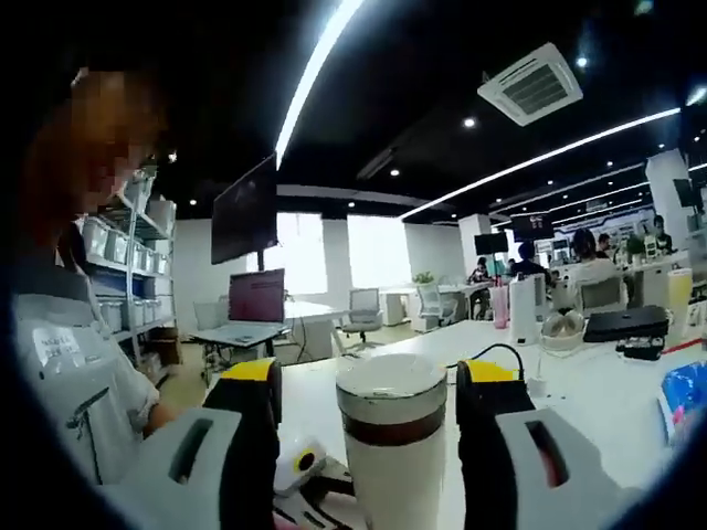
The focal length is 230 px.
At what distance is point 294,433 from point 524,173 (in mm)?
5068

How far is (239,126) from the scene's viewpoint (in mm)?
2174

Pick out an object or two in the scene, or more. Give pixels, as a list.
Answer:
- cup lid [390, 387]

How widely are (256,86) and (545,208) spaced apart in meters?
6.083

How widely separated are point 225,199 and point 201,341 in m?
0.677

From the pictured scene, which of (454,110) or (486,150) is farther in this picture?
(486,150)

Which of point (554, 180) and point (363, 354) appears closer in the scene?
point (363, 354)

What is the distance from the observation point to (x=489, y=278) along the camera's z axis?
12.003 ft

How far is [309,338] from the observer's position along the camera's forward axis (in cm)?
250.2

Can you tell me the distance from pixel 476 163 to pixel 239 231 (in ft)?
12.806

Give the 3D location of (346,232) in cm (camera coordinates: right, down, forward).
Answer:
(-40.7, -57.2, 510.3)

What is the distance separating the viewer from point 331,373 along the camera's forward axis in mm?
632

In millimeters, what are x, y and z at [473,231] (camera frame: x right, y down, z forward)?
(2535, -634, 5028)

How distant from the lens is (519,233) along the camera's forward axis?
92.27 inches

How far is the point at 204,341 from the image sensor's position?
26.35 inches

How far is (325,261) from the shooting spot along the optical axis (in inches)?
185.69

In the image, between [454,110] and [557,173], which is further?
[557,173]

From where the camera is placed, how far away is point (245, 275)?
0.959 m
